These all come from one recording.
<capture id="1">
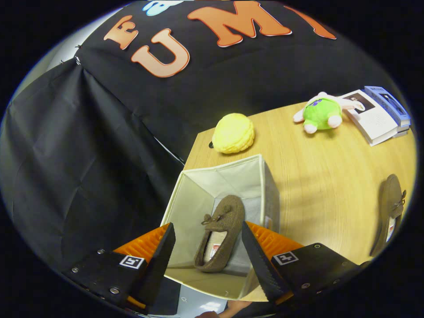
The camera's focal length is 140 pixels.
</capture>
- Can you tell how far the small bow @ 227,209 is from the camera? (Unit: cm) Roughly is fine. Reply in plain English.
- Its depth is about 32 centimeters.
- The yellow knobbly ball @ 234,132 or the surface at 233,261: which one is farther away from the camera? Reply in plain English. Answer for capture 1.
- It's the yellow knobbly ball @ 234,132.
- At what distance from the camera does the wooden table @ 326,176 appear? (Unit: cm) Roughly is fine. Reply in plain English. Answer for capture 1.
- Roughly 28 centimeters.
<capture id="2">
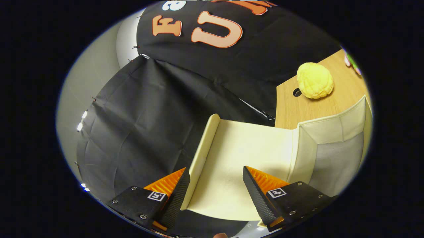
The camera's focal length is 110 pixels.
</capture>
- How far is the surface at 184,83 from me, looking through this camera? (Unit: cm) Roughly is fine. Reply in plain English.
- 79 centimeters, roughly.
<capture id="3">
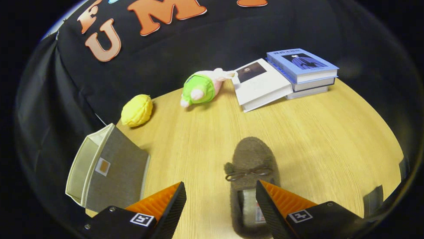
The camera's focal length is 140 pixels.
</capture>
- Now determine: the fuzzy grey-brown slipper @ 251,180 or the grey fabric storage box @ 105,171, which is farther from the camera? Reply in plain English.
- It would be the grey fabric storage box.
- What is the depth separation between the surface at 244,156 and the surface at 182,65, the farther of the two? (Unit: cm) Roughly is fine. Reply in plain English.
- By about 47 centimeters.
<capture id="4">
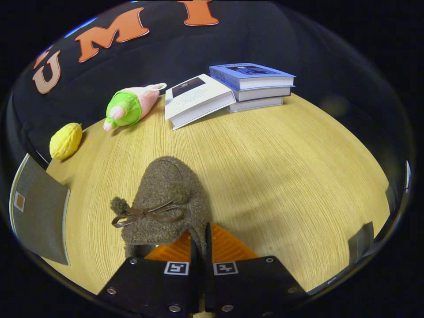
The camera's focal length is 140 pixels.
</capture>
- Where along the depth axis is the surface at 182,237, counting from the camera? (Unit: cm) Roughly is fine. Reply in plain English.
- Estimated at 10 centimeters.
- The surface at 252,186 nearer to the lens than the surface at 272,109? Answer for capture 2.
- yes
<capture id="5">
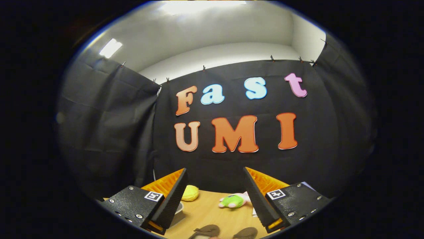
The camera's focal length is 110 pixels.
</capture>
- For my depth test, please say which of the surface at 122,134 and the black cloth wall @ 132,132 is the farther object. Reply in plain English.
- The more distant is the black cloth wall @ 132,132.
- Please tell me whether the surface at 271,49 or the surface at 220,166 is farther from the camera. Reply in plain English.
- I'd go with the surface at 271,49.
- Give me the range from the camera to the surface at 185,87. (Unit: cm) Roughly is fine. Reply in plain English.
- 117 centimeters from the camera.
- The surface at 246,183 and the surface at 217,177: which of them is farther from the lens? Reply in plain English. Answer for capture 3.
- The surface at 217,177, by depth.
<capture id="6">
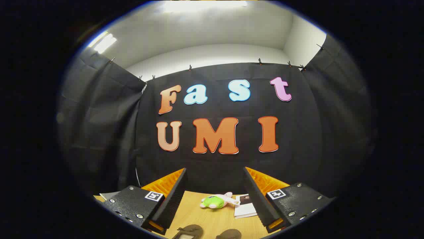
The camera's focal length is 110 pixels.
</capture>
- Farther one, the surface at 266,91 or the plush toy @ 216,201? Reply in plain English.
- It's the surface at 266,91.
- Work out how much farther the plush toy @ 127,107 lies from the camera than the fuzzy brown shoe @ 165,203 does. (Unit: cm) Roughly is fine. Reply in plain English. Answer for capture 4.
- by 18 centimeters
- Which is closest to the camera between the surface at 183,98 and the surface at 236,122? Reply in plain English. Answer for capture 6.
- The nearer one is the surface at 236,122.
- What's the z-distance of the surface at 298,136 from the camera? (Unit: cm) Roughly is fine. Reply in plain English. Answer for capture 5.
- That's 64 centimeters.
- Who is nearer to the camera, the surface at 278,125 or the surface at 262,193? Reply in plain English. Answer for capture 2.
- Going with the surface at 262,193.
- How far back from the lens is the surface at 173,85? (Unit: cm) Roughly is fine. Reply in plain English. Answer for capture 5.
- About 127 centimeters.
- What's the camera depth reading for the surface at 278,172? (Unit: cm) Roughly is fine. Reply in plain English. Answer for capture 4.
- Roughly 20 centimeters from the viewpoint.
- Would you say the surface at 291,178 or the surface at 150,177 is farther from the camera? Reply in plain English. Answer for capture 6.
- I'd go with the surface at 150,177.
